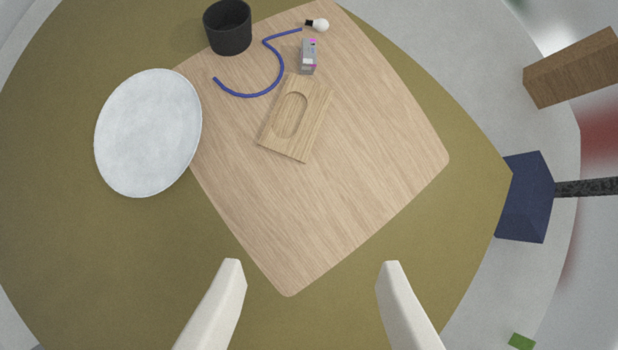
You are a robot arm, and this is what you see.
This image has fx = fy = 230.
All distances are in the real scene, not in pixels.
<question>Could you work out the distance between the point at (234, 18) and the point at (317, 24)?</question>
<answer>Roughly 5.8 in</answer>
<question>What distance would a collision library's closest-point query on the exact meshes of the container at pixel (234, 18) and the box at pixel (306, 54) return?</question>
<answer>Roughly 3.4 in</answer>
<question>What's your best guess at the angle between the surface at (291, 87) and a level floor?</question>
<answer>Roughly 1 deg</answer>
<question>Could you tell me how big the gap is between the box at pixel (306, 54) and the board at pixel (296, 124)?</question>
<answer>Roughly 0.3 in</answer>
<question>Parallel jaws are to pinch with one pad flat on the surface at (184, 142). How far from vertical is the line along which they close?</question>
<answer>Roughly 19 deg</answer>
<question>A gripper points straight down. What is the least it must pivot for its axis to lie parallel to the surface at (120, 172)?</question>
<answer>Roughly 70 deg</answer>
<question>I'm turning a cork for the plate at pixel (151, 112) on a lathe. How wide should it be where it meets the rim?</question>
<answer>Roughly 8.2 in</answer>
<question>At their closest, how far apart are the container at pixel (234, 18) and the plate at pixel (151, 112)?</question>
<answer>Roughly 2.7 in</answer>
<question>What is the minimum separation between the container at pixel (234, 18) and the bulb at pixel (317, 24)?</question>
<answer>Roughly 3.8 in</answer>
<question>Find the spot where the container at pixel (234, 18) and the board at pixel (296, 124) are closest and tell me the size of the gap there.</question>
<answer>Roughly 3.6 in</answer>
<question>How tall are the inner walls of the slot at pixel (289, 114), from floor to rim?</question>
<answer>Roughly 0.3 in</answer>
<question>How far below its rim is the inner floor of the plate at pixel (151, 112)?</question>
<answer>Roughly 0.7 in</answer>
